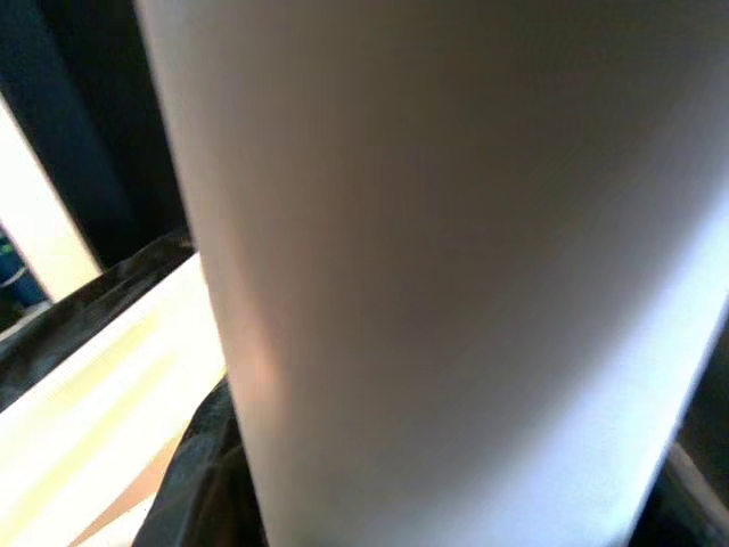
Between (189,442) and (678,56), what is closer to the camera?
(678,56)

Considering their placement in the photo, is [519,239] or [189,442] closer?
[519,239]

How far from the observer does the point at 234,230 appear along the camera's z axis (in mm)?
50

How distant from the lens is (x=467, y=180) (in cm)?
4.3

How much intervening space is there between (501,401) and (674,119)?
3.3 cm

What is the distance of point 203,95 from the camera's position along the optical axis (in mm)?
46

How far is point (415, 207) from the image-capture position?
4.4 centimetres

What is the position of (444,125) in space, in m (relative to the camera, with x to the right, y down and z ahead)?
(0.007, -0.013, 0.042)

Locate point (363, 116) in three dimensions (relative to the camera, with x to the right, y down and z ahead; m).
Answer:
(0.000, -0.014, 0.042)

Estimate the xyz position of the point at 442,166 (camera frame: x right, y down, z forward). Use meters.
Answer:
(0.007, -0.009, 0.043)

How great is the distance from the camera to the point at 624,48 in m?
0.039

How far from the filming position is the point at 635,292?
0.048 m

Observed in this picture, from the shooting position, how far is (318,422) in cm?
5.5

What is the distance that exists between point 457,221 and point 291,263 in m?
0.018

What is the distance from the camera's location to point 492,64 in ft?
0.130

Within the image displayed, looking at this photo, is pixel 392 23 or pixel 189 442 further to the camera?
pixel 189 442

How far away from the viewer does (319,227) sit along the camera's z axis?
0.153 ft
